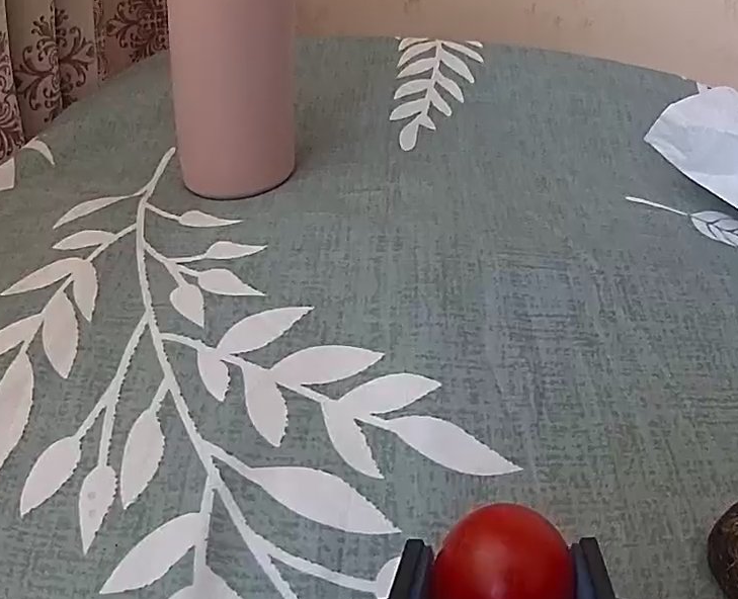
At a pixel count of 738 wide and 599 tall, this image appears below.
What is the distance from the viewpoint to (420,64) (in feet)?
1.44

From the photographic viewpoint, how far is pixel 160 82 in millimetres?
438

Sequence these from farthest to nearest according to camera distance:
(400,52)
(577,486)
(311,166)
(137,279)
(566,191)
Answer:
(400,52) → (311,166) → (566,191) → (137,279) → (577,486)

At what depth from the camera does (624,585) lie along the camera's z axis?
0.15 metres

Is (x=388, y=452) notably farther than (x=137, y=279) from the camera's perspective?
No

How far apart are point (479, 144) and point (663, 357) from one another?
0.19m

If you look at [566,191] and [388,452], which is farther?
[566,191]

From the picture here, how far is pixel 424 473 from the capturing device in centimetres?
17.8

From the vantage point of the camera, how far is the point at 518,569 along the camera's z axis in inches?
3.82

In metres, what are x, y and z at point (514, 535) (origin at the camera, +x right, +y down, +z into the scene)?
(0.025, 0.041, 0.101)

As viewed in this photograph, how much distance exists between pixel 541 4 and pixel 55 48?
30.22 inches

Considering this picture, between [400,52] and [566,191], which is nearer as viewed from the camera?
[566,191]

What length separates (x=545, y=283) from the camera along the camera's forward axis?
0.827 ft

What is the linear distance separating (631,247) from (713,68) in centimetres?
89.9

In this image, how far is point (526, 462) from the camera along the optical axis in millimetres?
182

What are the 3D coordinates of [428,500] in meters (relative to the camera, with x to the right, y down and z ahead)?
(0.016, 0.057, 0.171)

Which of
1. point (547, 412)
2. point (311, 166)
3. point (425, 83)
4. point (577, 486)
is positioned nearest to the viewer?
point (577, 486)

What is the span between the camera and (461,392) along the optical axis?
8.06 inches

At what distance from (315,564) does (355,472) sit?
33 mm

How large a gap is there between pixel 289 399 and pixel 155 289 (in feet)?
0.28

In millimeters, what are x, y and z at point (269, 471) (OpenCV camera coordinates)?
(-31, 50, 180)

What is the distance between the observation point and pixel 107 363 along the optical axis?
0.21 m

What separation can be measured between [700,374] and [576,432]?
64mm
